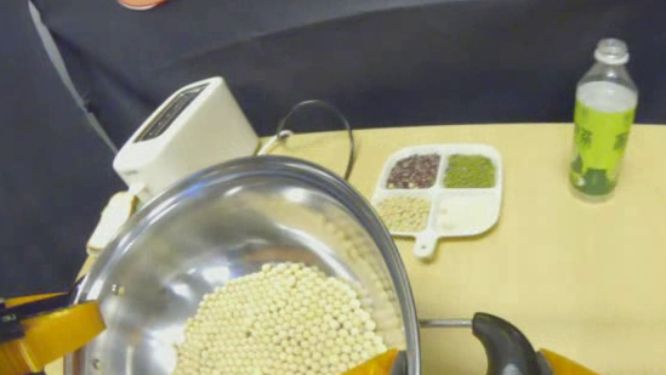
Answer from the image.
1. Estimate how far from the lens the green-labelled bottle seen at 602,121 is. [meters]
0.303 metres
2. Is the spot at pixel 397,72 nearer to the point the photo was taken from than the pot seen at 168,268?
no
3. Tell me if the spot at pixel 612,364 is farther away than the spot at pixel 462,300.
no
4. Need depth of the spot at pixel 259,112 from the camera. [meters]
0.801 metres
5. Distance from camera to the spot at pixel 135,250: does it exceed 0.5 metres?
no
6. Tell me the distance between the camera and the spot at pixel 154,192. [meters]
0.525 metres
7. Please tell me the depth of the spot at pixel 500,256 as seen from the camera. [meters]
0.383 metres
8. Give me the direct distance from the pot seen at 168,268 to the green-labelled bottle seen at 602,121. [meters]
0.412 metres
